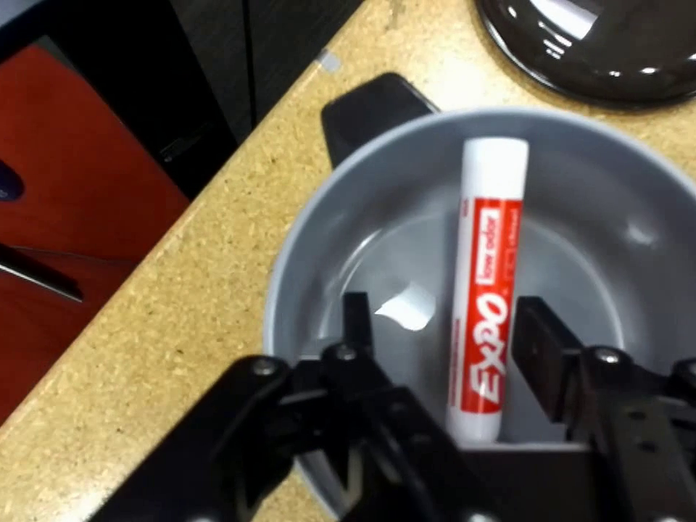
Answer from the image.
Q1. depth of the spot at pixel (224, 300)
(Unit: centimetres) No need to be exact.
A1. approx. 20 cm

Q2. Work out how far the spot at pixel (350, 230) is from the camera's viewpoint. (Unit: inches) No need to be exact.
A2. approx. 7 in

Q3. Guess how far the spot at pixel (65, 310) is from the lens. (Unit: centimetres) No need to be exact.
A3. approx. 96 cm

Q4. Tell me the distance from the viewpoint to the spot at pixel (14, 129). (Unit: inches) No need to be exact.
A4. approx. 40 in

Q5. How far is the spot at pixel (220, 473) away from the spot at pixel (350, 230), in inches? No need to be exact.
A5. approx. 4 in

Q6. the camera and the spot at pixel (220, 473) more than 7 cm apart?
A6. yes

